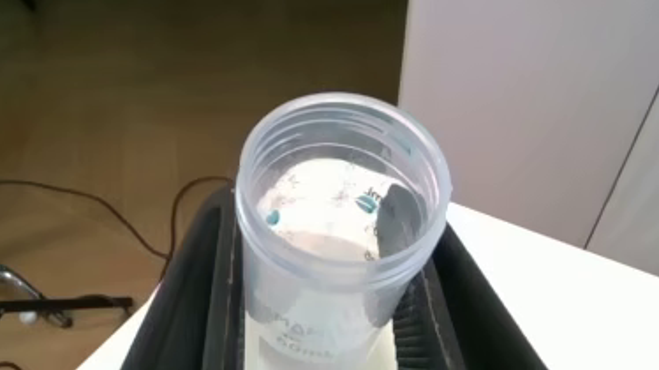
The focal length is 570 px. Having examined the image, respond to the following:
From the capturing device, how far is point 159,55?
204.3 centimetres

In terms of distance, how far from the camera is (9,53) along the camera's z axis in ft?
6.868

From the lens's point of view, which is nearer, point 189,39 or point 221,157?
point 221,157

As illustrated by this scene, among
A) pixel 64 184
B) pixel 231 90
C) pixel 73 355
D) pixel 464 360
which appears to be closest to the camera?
pixel 464 360

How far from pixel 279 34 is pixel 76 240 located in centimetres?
113.3

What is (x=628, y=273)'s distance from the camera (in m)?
0.273

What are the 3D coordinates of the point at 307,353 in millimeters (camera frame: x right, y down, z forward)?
(-4, 32, 107)

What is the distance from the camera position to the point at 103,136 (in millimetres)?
1666

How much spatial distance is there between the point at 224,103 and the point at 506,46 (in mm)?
1081

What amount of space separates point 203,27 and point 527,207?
1.537 m

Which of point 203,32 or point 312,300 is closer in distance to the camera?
point 312,300

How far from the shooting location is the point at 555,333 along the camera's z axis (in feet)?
0.812

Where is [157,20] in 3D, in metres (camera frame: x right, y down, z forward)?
(-0.689, -0.658, 2.260)

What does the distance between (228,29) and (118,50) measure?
41.6cm

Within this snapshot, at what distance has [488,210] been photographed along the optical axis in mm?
1087

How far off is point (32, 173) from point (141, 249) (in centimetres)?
49.4

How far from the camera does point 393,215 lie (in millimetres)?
107

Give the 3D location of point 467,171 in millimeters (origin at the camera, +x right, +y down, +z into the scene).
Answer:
(238, -21, 1039)

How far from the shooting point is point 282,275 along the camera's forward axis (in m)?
0.091

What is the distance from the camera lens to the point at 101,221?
140.3 cm

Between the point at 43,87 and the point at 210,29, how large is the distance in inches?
25.76

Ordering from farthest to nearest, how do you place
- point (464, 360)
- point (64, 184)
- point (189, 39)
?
point (189, 39)
point (64, 184)
point (464, 360)

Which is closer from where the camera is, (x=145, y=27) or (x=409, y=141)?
(x=409, y=141)
